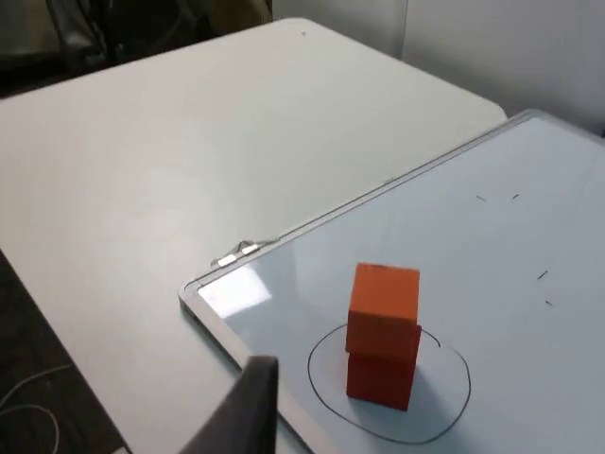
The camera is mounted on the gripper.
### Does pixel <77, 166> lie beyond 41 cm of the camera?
yes

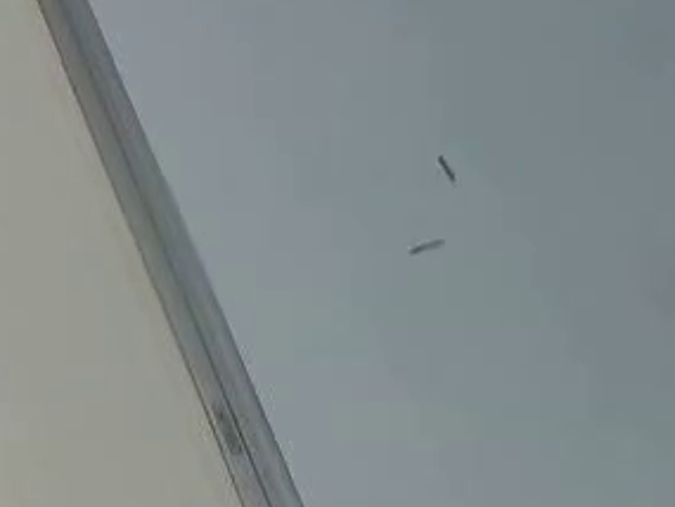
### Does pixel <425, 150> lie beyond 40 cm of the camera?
yes

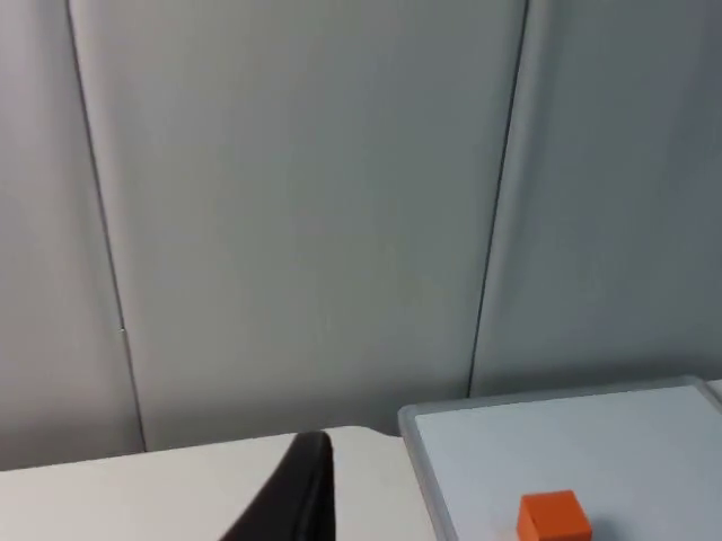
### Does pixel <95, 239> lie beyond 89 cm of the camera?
no

